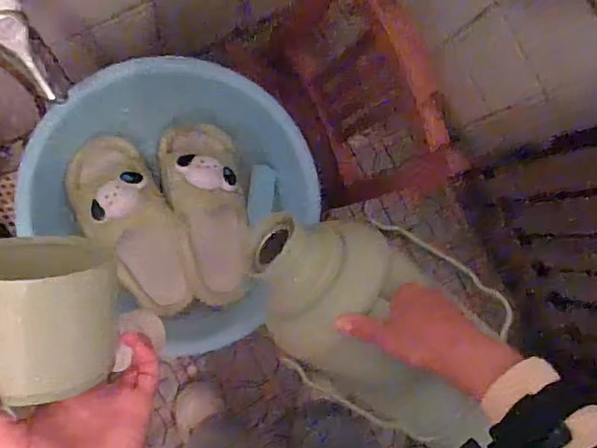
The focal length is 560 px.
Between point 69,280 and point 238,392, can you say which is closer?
point 69,280

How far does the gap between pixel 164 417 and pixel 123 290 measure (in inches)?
15.96

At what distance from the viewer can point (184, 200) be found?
673 millimetres

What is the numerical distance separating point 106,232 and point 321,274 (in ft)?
0.921

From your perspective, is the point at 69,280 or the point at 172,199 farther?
the point at 172,199

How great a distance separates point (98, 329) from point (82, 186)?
0.371m

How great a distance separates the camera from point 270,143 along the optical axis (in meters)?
0.736

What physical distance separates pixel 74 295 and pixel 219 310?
1.235 feet

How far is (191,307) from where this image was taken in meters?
0.714

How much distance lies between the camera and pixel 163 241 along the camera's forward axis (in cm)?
67.9

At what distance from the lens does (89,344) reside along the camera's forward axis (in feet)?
1.181

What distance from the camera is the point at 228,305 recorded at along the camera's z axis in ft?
2.359

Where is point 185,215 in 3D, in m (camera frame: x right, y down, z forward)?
(-0.137, -0.010, 0.678)

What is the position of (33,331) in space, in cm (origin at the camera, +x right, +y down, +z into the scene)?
(-16.0, 6.5, 33.6)

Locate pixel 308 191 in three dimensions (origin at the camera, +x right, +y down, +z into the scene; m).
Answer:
(0.012, -0.040, 0.688)

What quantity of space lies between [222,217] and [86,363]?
0.347 meters

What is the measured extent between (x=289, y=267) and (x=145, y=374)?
18.1 centimetres

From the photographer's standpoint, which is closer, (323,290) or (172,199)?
(323,290)

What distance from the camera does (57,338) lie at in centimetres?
34.5

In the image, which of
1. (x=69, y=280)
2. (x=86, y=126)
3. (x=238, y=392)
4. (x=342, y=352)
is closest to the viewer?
(x=69, y=280)

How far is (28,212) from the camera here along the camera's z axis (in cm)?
61.8

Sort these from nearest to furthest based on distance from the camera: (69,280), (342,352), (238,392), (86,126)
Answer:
(69,280) < (342,352) < (86,126) < (238,392)

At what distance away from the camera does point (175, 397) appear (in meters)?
1.004
